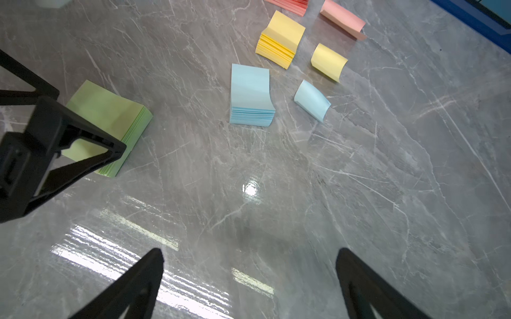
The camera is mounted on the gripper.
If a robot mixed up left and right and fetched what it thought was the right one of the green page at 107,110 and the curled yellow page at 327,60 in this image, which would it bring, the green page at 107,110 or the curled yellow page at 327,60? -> The green page
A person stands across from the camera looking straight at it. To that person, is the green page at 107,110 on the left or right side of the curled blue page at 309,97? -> Right
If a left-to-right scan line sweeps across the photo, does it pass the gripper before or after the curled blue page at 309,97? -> Before
